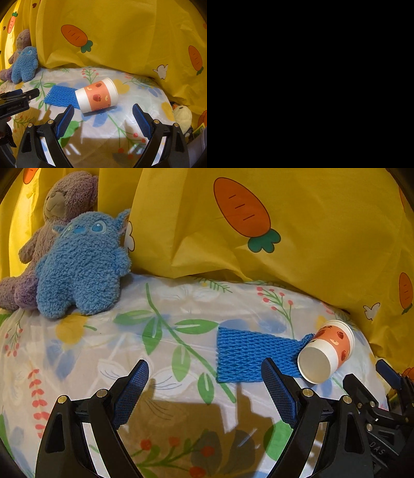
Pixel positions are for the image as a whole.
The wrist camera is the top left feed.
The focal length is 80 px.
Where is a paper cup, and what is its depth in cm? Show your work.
Position in the image: (97, 95)
Edges: (78, 102), (116, 89)
Span in pixels = √((116 - 78)² + (102 - 89)²) = 40 px
Actual span ≈ 8.0 cm
Distance from the camera = focal length · actual span / span in pixels = 80 · 8.0 / 40 = 16.0 cm
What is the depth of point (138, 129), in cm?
14.5
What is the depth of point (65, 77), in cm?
28.2
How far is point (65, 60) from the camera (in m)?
0.31
